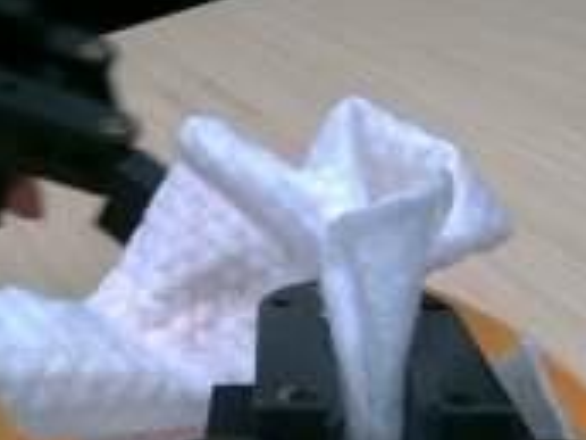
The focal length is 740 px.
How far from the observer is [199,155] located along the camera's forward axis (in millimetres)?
121

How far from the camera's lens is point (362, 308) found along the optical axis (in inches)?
3.38

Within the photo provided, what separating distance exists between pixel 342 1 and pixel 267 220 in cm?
47.5

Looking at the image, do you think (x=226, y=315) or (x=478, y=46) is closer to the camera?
(x=226, y=315)

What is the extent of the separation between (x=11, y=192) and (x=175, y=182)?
2.80 inches

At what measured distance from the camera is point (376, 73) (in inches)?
17.84

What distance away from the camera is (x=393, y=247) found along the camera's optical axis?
86 mm

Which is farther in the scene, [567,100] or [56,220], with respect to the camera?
[567,100]

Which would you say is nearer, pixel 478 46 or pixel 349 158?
pixel 349 158

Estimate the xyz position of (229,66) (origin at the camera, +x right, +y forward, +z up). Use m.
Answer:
(-0.040, 0.474, 0.095)

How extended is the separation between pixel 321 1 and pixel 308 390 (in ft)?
1.690

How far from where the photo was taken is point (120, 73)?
480mm

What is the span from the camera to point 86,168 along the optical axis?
0.162 meters

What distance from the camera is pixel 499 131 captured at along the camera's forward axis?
38.8 centimetres

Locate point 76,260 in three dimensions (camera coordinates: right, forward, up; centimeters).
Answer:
(-9.5, 32.2, -1.8)

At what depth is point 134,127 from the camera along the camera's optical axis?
16.2 centimetres

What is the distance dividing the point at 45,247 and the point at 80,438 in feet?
0.816
